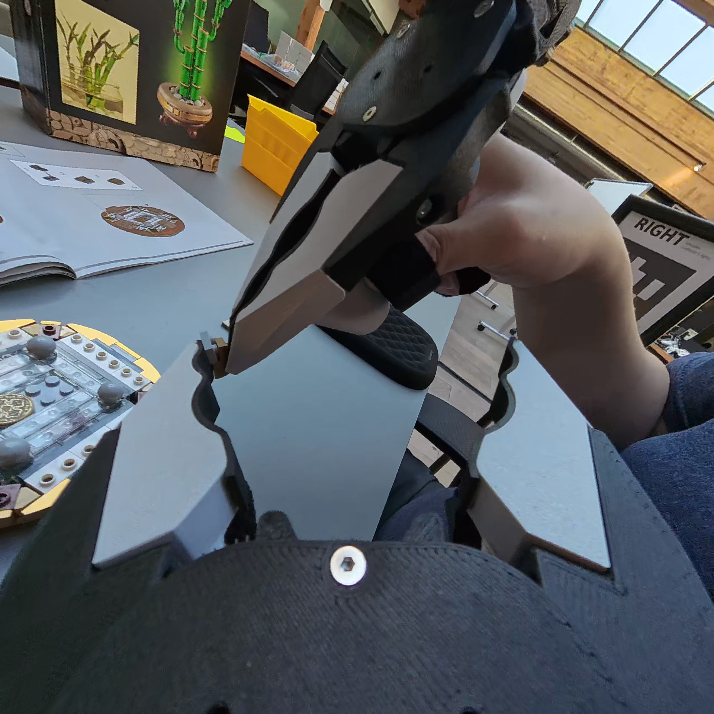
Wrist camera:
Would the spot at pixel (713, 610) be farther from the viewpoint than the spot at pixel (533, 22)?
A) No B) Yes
A

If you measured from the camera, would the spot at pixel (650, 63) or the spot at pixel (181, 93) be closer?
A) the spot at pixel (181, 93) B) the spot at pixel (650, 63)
A

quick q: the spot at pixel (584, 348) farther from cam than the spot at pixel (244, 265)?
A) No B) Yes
A

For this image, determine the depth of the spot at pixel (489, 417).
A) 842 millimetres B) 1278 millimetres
A

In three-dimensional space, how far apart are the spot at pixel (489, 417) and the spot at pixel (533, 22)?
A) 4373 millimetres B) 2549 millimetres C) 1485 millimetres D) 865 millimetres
D

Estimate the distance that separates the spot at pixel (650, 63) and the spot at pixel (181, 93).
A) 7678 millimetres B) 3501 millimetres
A

